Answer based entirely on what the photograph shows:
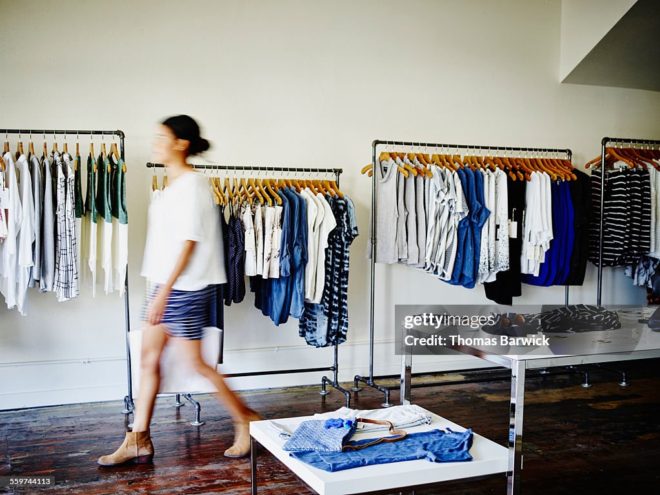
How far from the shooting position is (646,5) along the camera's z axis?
467 cm

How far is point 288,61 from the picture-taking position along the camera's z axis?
15.4 feet

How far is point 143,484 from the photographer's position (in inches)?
115

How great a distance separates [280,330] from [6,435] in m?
1.88

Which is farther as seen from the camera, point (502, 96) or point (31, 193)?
point (502, 96)

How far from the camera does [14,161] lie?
12.7 feet

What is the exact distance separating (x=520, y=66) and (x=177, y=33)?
275 centimetres

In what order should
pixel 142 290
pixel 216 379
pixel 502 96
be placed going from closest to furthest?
pixel 216 379 → pixel 142 290 → pixel 502 96

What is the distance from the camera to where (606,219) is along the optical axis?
516 centimetres

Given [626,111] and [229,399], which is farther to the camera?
[626,111]

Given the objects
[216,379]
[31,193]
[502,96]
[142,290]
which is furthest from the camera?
[502,96]

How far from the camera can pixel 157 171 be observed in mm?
4407

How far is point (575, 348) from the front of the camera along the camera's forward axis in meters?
2.47

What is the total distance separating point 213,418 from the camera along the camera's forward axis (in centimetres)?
395

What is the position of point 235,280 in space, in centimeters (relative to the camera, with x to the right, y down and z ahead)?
(-58, 20, 405)

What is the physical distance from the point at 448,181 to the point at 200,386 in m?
2.33

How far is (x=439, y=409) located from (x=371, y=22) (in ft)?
9.27

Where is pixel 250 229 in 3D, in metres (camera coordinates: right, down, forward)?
(-0.48, -0.11, 4.01)

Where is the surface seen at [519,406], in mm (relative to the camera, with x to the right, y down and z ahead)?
(651, 545, 2256)

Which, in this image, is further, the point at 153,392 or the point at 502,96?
the point at 502,96

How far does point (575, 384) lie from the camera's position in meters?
4.81

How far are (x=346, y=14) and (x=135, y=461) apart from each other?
11.1ft

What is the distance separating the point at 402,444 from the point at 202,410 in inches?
86.3
